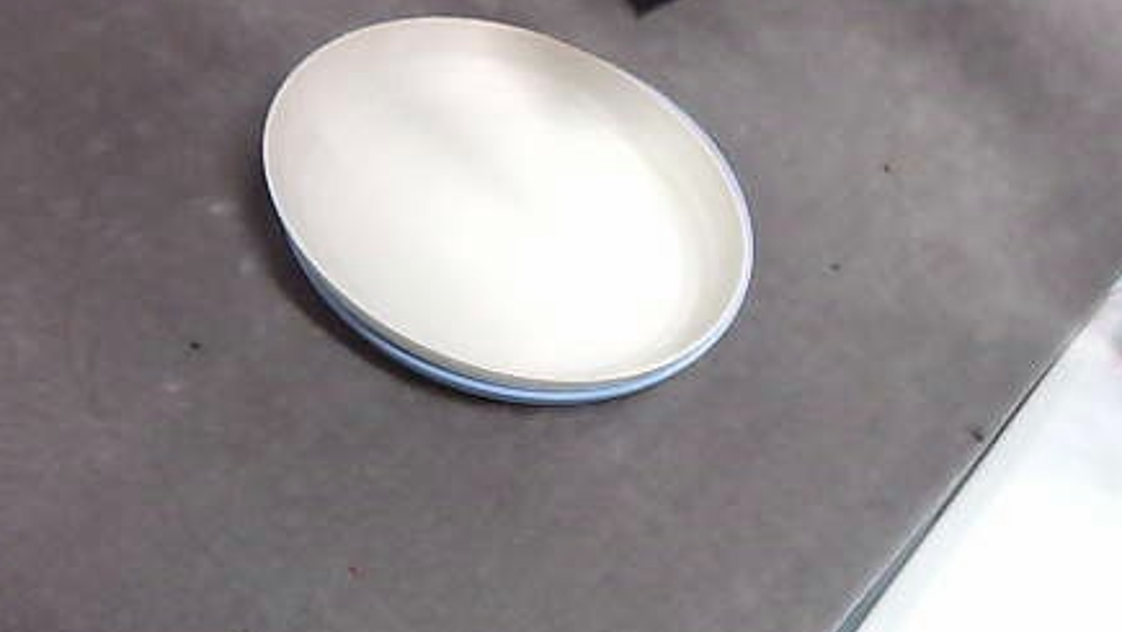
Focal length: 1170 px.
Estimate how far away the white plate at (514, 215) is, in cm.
47.7
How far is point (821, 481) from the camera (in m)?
0.501
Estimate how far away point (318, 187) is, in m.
0.486
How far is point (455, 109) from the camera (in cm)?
53.1
